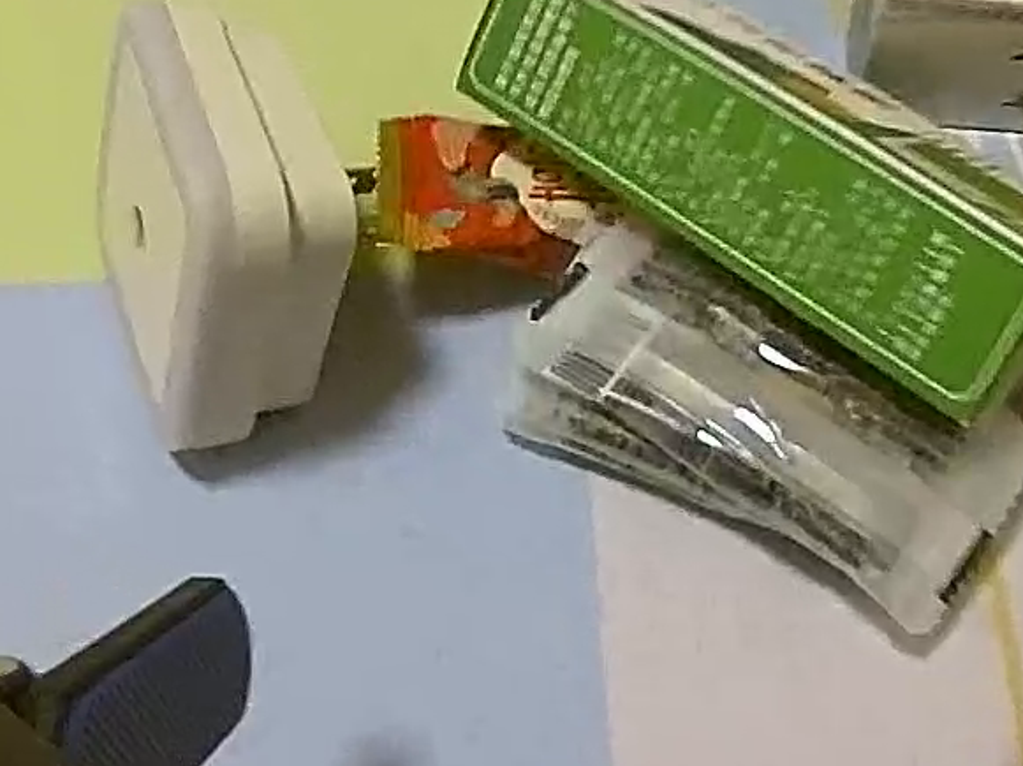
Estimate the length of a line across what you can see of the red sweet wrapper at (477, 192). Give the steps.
Actual size ≈ 4.2 cm
Edge pixels: (375, 176), (595, 212)
Size in pixels = √((595 - 375)² + (212 - 176)²) = 223 px
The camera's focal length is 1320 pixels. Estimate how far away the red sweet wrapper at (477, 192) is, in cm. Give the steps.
Distance = focal length · actual size / size in pixels = 1320 · 4.2 / 223 = 24.9 cm
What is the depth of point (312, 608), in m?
0.215
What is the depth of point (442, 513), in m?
0.227
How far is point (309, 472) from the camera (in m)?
0.230
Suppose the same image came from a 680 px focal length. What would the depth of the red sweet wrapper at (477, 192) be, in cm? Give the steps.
Distance = focal length · actual size / size in pixels = 680 · 4.2 / 223 = 12.8 cm
